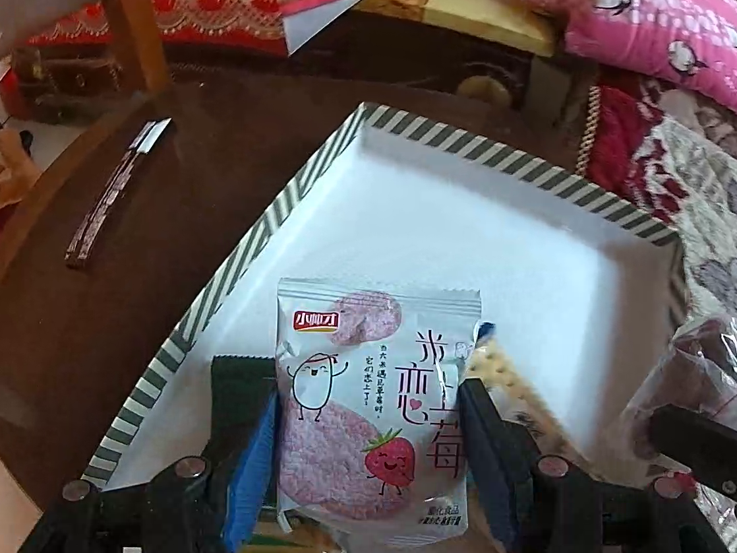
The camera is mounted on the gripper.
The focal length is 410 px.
### Moving sideways, through which edge could the striped-rim tray @ [505, 162] leave the frame only after the longer trip: right or left?
Left.

### If arms enter from the left and right edges of the photo and the nearer arm always does the grasp, should the left arm take the striped-rim tray @ [505, 162]?
No.

